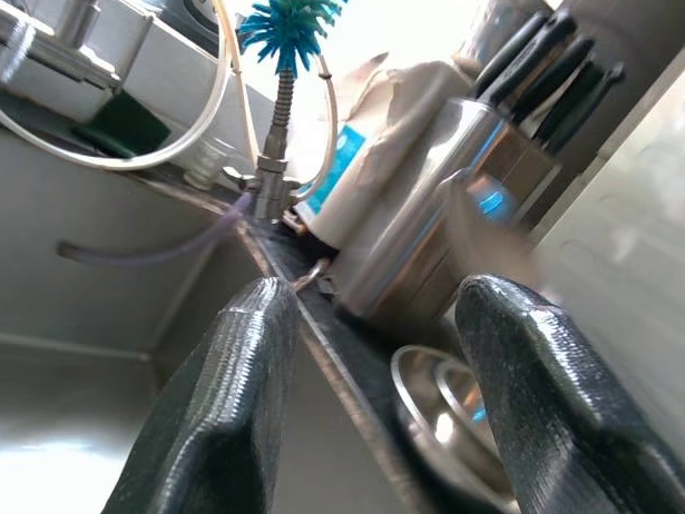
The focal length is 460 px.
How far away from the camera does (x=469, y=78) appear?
1.536 feet

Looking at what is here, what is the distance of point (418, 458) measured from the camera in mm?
285

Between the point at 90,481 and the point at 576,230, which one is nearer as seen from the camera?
the point at 90,481

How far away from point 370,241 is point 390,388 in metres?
0.15

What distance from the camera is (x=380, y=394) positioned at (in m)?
0.34

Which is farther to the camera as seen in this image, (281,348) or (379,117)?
(379,117)

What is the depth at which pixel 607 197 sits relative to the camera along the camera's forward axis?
642mm

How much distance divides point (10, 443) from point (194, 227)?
0.26 m

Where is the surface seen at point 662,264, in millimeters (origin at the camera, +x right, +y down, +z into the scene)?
(418, 9, 572)

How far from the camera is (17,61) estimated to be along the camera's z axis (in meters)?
0.33

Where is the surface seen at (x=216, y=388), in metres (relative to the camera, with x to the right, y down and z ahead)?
(-0.017, 0.018, 0.061)

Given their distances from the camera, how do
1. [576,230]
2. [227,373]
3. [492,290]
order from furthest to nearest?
[576,230] → [492,290] → [227,373]

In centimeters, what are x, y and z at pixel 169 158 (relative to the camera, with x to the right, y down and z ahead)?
(-17.9, -10.2, 45.7)

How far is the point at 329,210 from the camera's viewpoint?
50.3 centimetres

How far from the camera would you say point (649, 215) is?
0.60 metres

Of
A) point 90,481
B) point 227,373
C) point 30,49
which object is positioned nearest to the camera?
point 227,373

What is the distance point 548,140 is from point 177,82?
1.266 feet

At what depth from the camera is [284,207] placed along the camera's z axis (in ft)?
1.33

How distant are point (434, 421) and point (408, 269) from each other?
15.3 cm

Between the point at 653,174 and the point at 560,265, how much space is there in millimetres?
174

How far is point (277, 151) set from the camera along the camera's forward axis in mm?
367

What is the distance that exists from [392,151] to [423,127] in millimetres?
41
